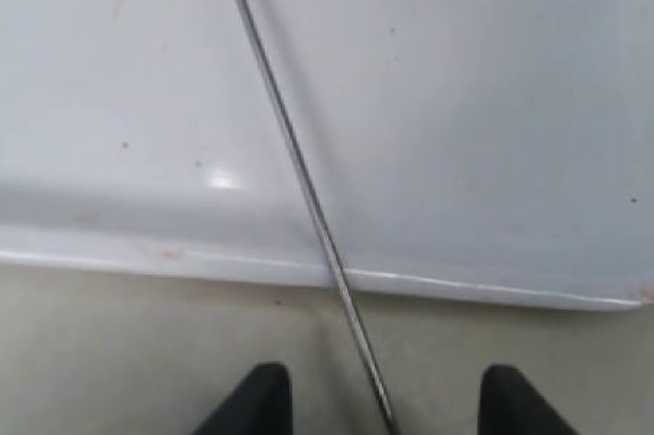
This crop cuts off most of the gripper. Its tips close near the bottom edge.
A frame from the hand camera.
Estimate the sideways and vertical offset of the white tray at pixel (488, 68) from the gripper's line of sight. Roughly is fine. About 24 millimeters right and 47 millimeters up.
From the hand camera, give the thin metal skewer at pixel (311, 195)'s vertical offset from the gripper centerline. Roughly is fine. Nudge it 25 millimeters up.
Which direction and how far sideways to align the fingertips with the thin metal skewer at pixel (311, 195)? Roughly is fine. It's 16 millimeters left.
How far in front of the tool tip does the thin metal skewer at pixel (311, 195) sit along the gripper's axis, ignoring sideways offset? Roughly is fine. That'd be 42 millimeters.
